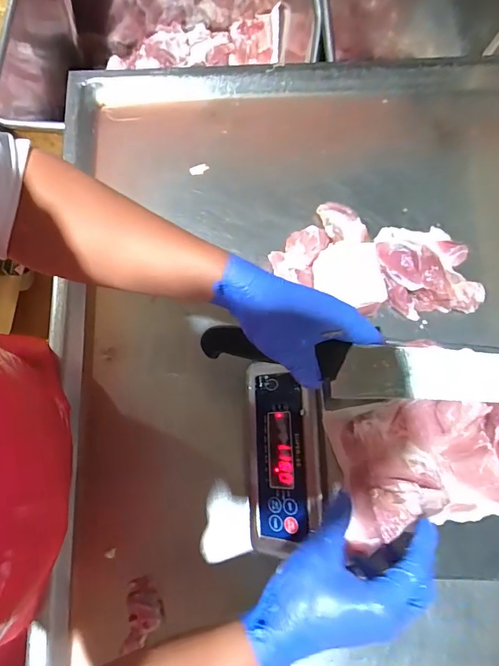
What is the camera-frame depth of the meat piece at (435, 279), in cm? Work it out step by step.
Edges: (385, 285), (483, 285)
True size across the line of sight ≈ 13.5 cm
Apparent size = 483 - 385 = 98 px
Focal length ≈ 410 px
Depth = focal length * true size / apparent size = 410 * 13.5 / 98 = 56.5 cm
